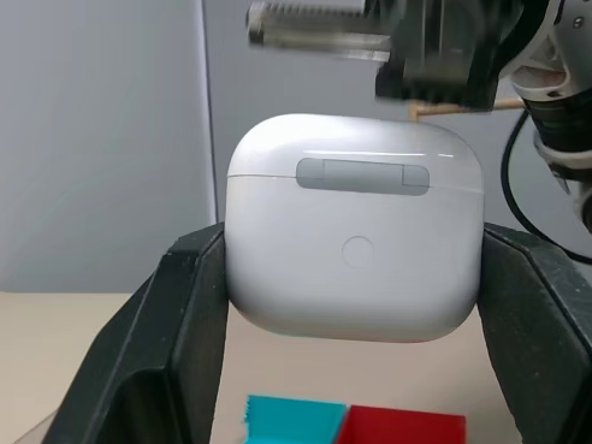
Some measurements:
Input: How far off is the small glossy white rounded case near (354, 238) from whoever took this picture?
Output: 9.0 centimetres
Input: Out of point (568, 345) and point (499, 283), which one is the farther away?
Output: Point (499, 283)
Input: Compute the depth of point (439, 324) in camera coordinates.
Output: 8.9 centimetres
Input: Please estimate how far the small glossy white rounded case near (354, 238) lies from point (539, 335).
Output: 3.5 centimetres
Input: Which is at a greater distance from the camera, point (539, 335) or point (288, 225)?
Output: Point (288, 225)
